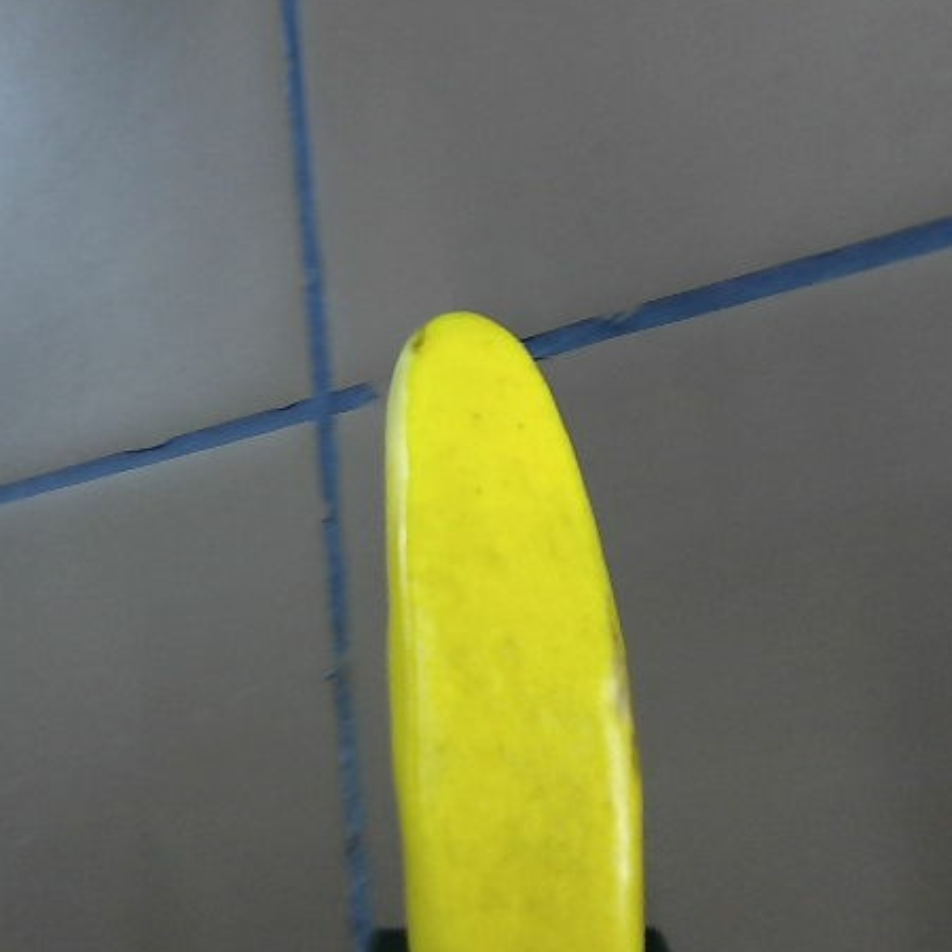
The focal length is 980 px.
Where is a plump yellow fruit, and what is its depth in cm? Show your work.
Pixel: (510, 697)
Opposite edges: (390, 650), (621, 638)
Size in pixels = sqrt((621 - 390)**2 + (650 - 638)**2) = 231 px
Real size ~ 3.0 cm
Depth = focal length * real size / size in pixels = 980 * 3.0 / 231 = 12.7 cm
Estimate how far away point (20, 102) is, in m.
0.564
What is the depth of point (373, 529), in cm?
38.9
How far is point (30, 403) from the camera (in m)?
0.507
